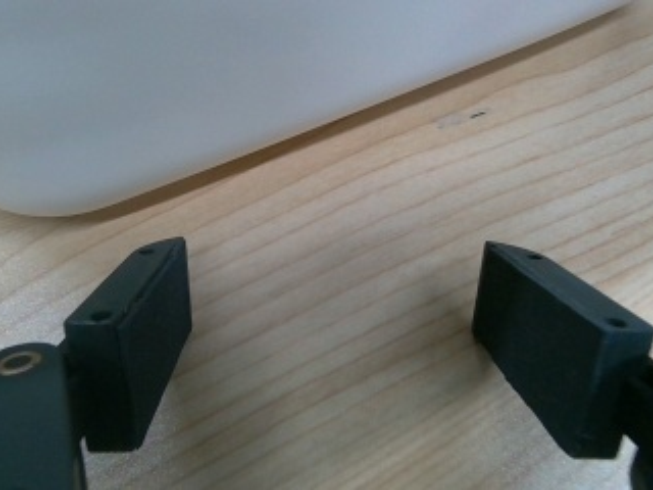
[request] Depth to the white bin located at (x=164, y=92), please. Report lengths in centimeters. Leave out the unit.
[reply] 9
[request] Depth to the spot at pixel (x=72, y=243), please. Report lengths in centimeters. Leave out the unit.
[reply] 11
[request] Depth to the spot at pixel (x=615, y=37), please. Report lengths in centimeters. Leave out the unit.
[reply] 17
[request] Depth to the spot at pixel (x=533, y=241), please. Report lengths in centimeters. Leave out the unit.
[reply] 12
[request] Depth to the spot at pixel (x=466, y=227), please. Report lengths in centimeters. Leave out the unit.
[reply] 12
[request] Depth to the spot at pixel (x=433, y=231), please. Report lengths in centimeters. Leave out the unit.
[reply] 12
